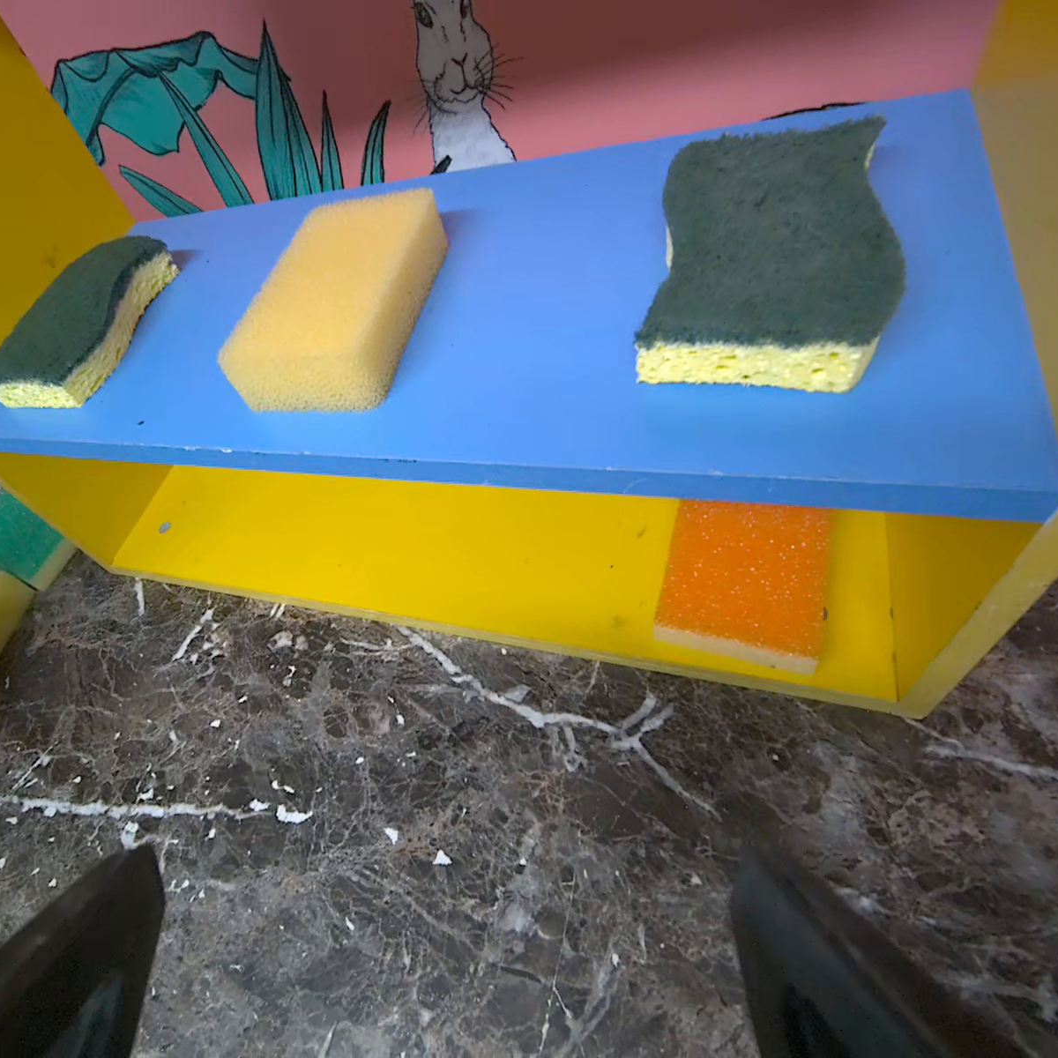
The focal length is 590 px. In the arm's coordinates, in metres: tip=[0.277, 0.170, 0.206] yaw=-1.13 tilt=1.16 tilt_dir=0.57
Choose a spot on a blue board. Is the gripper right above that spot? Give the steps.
Blue board: at (522, 406)
Where the gripper would land: (576, 987)
Offset right in the image ≈ 0.021 m (measured parallel to the ground, though from here the point appears left of the landing spot)
Offset up in the image ≈ 0.156 m
Image right, in the arm's axes = (cos(yaw), sin(yaw)) = (cos(-1.13), sin(-1.13)) = (0.427, -0.904)
Image up, in the arm's axes = (-sin(yaw), cos(yaw)) = (0.904, 0.427)
Move = offset right * image right + offset up * image up = 0.021 * (0.427, -0.904) + 0.156 * (0.904, 0.427) = (0.150, 0.048) m
Target = tip + move = (0.277, 0.170) + (0.150, 0.048) = (0.427, 0.218) m
Distance to move = sqrt(0.150^2 + 0.048^2) = 0.157 m
Lined up (within 0.02 m)? 0.157 >= 0.02, so no
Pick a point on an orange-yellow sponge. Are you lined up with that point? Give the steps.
Orange-yellow sponge: at (740, 607)
Where the gripper would land: (576, 987)
Offset right in the image ≈ 0.099 m
Offset up in the image ≈ 0.129 m
Image right, in the arm's axes = (cos(yaw), sin(yaw)) = (cos(-1.13), sin(-1.13)) = (0.427, -0.904)
Image up, in the arm's axes = (-sin(yaw), cos(yaw)) = (0.904, 0.427)
Move = offset right * image right + offset up * image up = 0.099 * (0.427, -0.904) + 0.129 * (0.904, 0.427) = (0.159, -0.034) m
Target = tip + move = (0.277, 0.170) + (0.159, -0.034) = (0.436, 0.136) m
Distance to move = sqrt(0.159^2 + (-0.034)^2) = 0.163 m
Lined up (within 0.02 m)? 0.163 >= 0.02, so no
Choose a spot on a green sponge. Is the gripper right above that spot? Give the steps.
Green sponge: at (780, 292)
Where the gripper would land: (576, 987)
Offset right in the image ≈ 0.105 m
Offset up in the image ≈ 0.150 m
Image right, in the arm's axes = (cos(yaw), sin(yaw)) = (cos(-1.13), sin(-1.13)) = (0.427, -0.904)
Image up, in the arm's axes = (-sin(yaw), cos(yaw)) = (0.904, 0.427)
Move = offset right * image right + offset up * image up = 0.105 * (0.427, -0.904) + 0.150 * (0.904, 0.427) = (0.180, -0.031) m
Target = tip + move = (0.277, 0.170) + (0.180, -0.031) = (0.457, 0.139) m
Distance to move = sqrt(0.180^2 + (-0.031)^2) = 0.183 m
Lined up (within 0.02 m)? 0.183 >= 0.02, so no
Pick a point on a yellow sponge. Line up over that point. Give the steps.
Yellow sponge: at (310, 354)
Where the gripper would land: (576, 987)
Offset right in the image ≈ -0.054 m
Offset up in the image ≈ 0.180 m
Image right, in the arm's axes = (cos(yaw), sin(yaw)) = (cos(-1.13), sin(-1.13)) = (0.427, -0.904)
Image up, in the arm's axes = (-sin(yaw), cos(yaw)) = (0.904, 0.427)
Move = offset right * image right + offset up * image up = -0.054 * (0.427, -0.904) + 0.180 * (0.904, 0.427) = (0.140, 0.126) m
Target = tip + move = (0.277, 0.170) + (0.140, 0.126) = (0.417, 0.296) m
Distance to move = sqrt(0.140^2 + 0.126^2) = 0.188 m
Already lined up (within 0.02 m)? 0.188 >= 0.02, so no
